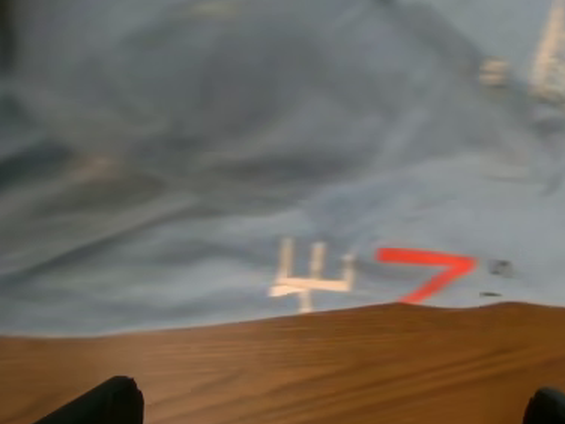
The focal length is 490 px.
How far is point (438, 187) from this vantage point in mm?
219

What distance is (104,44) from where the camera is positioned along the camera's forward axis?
0.157 metres

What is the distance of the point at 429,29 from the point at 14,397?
227 millimetres

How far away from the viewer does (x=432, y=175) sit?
8.45 inches

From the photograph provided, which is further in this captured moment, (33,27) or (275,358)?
(275,358)

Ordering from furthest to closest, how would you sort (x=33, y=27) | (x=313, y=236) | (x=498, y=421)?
(x=498, y=421), (x=313, y=236), (x=33, y=27)

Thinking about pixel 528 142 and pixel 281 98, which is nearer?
pixel 281 98

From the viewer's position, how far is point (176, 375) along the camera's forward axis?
0.775 feet

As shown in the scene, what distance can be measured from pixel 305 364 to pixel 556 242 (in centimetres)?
15.8

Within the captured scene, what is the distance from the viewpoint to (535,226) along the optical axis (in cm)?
25.1

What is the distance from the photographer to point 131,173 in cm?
18.0

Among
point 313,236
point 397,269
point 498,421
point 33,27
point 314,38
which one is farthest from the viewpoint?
point 498,421

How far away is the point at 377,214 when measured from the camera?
0.716 feet

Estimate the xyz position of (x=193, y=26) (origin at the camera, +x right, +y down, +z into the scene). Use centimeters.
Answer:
(-2.8, -5.9, 16.0)

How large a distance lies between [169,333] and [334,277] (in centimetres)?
7.9

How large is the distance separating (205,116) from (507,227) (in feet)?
0.545

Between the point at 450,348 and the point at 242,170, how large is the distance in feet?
0.594

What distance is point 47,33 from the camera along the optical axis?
15.2 centimetres

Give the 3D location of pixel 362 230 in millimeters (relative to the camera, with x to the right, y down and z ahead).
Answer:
(37, 9, 221)

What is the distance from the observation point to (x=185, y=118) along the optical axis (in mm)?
175

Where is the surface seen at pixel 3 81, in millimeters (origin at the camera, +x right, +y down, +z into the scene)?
(-82, -38, 156)

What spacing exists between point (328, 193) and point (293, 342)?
8.5 centimetres

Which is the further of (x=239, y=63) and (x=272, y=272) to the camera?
(x=272, y=272)
